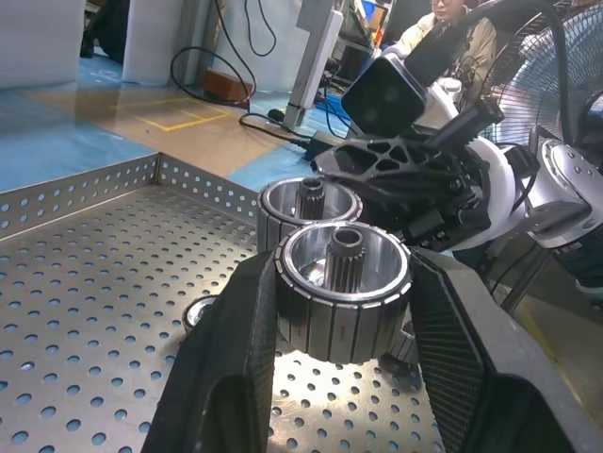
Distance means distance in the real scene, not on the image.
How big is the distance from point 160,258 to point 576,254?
0.331m

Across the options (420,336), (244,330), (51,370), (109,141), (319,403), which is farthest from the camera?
(109,141)

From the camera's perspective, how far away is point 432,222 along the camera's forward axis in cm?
17.4

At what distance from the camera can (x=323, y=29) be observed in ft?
2.657

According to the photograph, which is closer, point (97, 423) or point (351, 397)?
point (97, 423)

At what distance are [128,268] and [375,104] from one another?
220 mm

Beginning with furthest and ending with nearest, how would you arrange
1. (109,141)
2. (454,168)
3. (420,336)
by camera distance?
1. (109,141)
2. (454,168)
3. (420,336)

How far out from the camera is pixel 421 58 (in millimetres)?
196

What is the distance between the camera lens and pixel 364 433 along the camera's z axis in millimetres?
221

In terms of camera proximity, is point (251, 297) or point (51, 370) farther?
point (51, 370)

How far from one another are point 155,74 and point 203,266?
75.6 cm

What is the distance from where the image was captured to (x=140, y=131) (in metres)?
0.578

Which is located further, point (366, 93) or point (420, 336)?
point (366, 93)

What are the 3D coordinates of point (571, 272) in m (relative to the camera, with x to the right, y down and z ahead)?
(0.215, 0.037, 0.290)

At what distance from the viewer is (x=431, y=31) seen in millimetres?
192

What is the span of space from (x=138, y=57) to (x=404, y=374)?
34.13 inches

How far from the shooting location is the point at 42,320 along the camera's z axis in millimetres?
221

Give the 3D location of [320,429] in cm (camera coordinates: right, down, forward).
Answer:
(1.1, 12.0, 21.6)

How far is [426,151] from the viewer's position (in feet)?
0.578

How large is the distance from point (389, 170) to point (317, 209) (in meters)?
0.049

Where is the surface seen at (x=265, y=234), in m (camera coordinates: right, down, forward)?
(-0.014, 0.003, 0.138)

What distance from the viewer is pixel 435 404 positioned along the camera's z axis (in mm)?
79

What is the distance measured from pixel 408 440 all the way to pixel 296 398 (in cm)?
7.4
